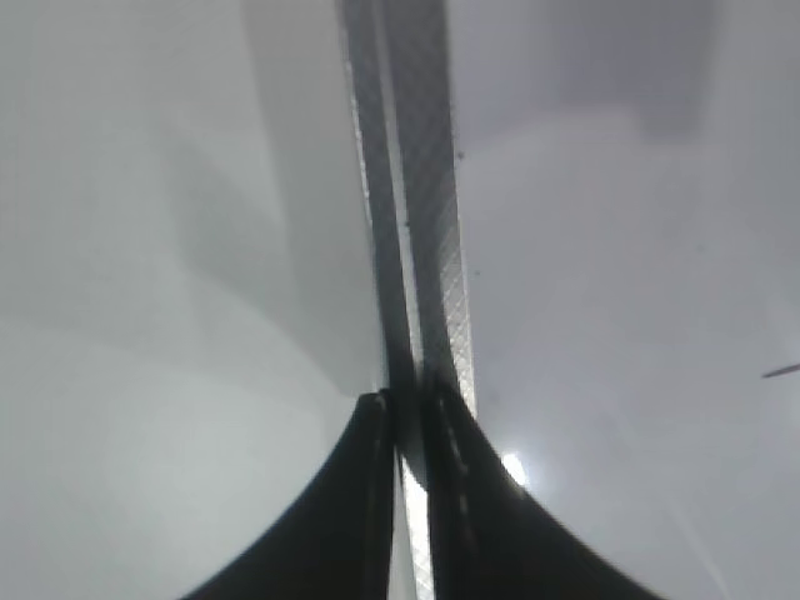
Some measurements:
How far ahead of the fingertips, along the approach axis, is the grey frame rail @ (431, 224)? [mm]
13
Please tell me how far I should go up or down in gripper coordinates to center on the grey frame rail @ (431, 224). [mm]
up: 44
